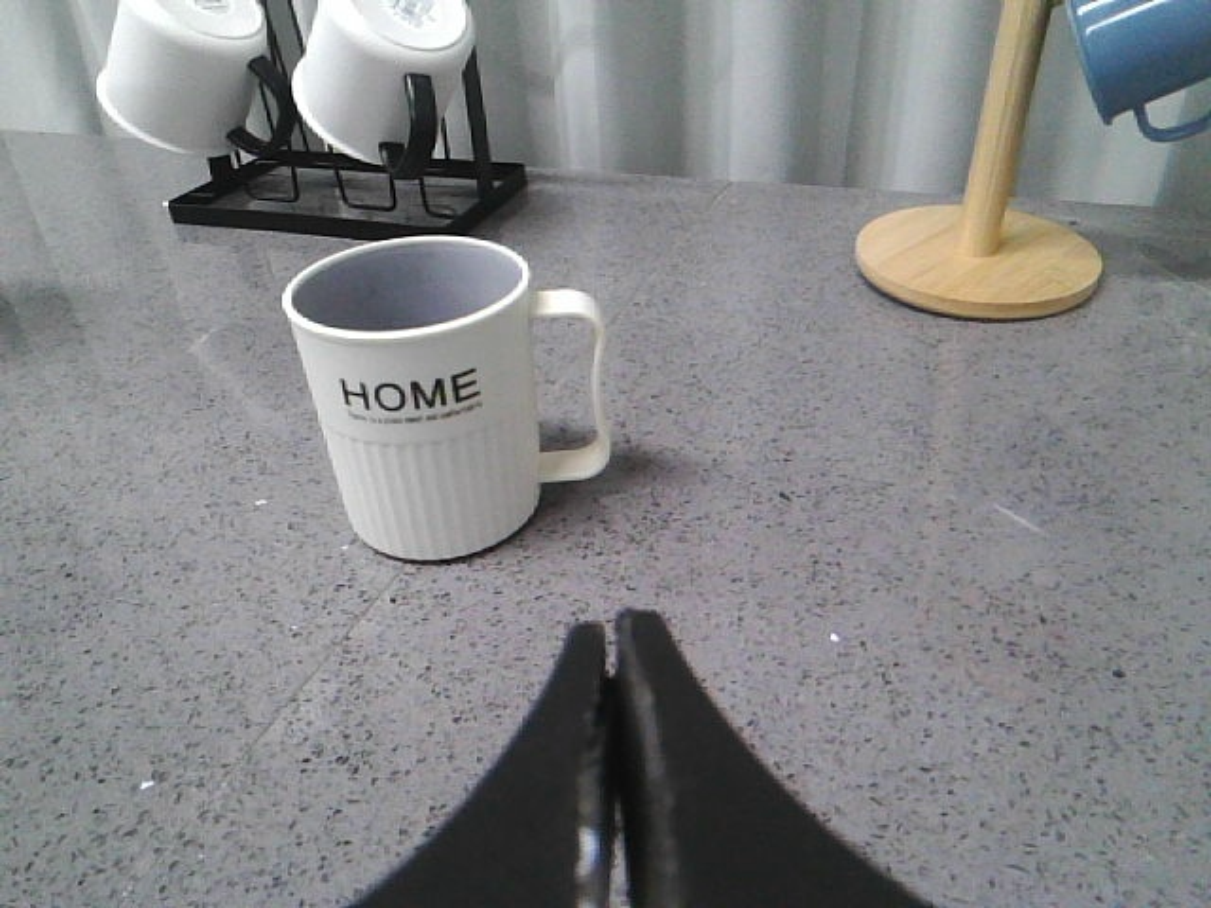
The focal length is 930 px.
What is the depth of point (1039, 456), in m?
0.376
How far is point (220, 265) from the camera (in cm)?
59.7
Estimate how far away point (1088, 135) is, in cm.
61.8
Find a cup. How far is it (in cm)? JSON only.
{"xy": [460, 358], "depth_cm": 29.6}
